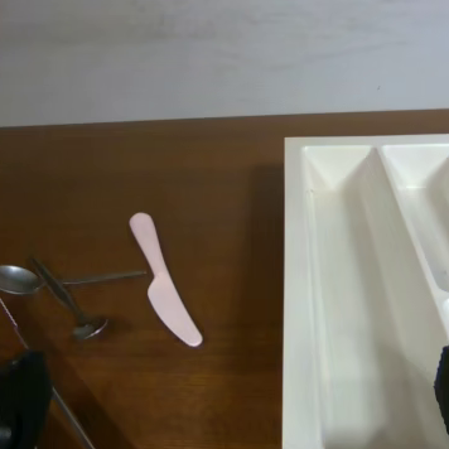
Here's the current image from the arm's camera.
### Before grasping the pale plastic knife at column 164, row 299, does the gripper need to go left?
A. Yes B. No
A.

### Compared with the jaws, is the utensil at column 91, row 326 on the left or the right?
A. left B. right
A.

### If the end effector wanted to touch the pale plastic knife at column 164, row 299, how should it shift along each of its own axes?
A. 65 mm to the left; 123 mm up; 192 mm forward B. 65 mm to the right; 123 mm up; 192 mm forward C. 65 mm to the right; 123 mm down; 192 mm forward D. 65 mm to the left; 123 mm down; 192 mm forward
D.

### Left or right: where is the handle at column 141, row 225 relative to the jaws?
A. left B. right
A.

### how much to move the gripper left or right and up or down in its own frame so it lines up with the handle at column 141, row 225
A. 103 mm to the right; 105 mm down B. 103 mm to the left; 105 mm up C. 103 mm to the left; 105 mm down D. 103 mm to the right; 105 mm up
C.

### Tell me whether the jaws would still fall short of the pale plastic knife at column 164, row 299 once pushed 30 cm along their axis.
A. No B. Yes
A.

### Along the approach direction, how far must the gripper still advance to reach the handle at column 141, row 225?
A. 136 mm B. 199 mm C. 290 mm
C.

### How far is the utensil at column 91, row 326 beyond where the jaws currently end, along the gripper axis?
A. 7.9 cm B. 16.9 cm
B.

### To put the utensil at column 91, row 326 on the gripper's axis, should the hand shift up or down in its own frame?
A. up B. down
B.

